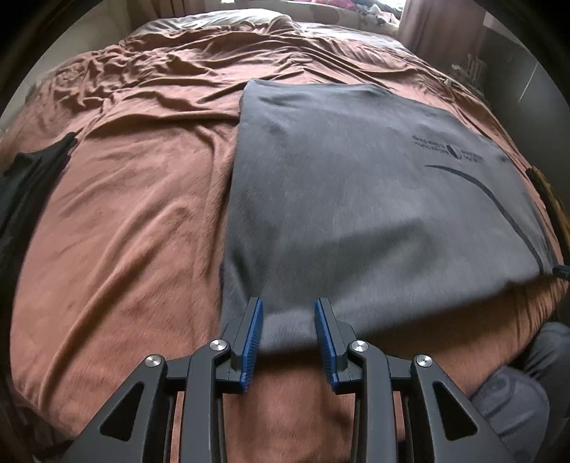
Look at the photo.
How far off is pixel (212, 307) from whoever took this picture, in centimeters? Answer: 12.3
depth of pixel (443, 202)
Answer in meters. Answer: 0.168
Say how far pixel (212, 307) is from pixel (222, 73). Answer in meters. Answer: 0.429
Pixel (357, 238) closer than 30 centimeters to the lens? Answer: yes
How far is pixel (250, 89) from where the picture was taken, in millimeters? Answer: 226
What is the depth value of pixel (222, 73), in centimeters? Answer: 31.5
